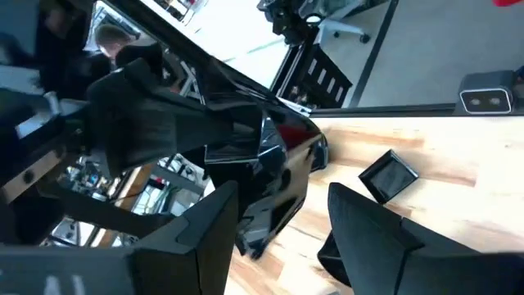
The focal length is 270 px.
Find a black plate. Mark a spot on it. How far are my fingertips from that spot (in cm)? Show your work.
Where the fingertips would meet: pixel (288, 196), depth ~ 11.0 cm
Black plate: pixel (386, 177), depth ~ 37.4 cm
Forward = object depth - fingertip depth = 37.4 - 11.0 = 26.4 cm
Right of the fingertips ~ 16.4 cm
Down from the fingertips ~ 2.0 cm
Distance = sqrt(forward**2 + right**2 + down**2) = sqrt(26.4**2 + 16.4**2 + 2.0**2) = 31.1 cm
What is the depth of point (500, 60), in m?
1.16
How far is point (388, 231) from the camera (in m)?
0.07
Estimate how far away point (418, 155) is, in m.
0.37
